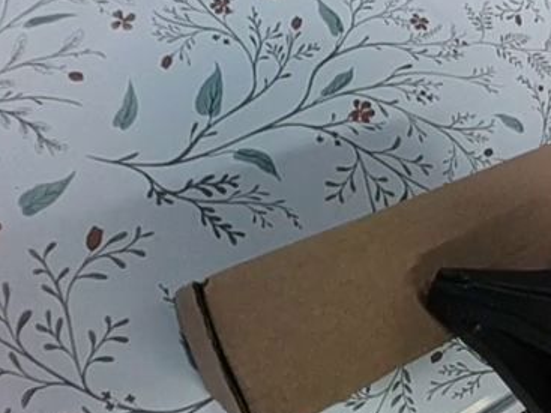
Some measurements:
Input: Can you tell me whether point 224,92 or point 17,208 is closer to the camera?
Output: Point 17,208
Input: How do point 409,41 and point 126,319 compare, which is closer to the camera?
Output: Point 126,319
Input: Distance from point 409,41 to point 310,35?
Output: Roughly 7.0 cm
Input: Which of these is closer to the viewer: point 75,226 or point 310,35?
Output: Point 75,226
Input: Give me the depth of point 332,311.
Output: Roughly 15.9 cm
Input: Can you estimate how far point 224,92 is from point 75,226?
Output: Roughly 10.5 cm
